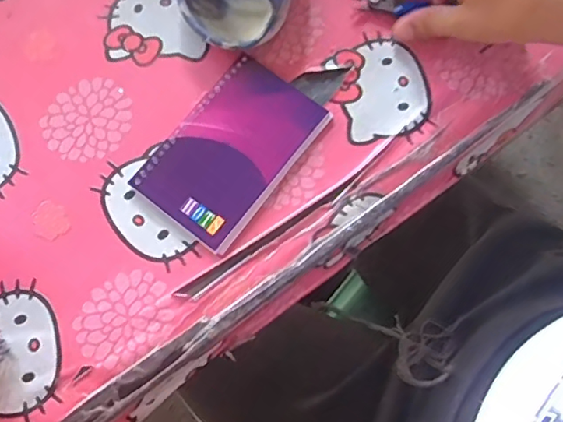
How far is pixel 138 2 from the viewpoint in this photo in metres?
0.424

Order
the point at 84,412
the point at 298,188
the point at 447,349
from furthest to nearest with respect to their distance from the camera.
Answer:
the point at 447,349 → the point at 298,188 → the point at 84,412

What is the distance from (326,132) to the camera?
397 mm

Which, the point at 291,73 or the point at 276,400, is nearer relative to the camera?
the point at 291,73

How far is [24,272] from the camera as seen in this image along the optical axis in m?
0.367

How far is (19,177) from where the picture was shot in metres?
0.386

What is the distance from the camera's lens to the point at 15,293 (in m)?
0.364

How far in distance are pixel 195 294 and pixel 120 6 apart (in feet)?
0.767

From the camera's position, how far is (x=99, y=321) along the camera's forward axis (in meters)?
0.360

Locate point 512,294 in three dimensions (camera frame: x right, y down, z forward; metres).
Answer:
(0.192, 0.069, 0.463)

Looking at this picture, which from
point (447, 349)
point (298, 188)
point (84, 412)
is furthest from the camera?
point (447, 349)

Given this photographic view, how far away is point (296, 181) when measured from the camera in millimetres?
389

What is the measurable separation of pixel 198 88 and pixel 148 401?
23.6 cm

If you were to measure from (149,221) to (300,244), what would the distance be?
0.349ft

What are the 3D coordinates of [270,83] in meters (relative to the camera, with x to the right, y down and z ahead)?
(-0.008, -0.093, 0.400)

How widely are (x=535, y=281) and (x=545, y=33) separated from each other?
212 mm

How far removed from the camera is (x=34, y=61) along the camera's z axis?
1.343 ft

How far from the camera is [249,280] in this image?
0.369 meters

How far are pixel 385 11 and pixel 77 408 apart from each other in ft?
1.171

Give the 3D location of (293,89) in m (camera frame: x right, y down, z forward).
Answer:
(0.009, -0.088, 0.400)

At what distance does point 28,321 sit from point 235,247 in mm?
147

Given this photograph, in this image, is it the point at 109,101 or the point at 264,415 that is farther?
the point at 264,415

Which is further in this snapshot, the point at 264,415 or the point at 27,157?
the point at 264,415
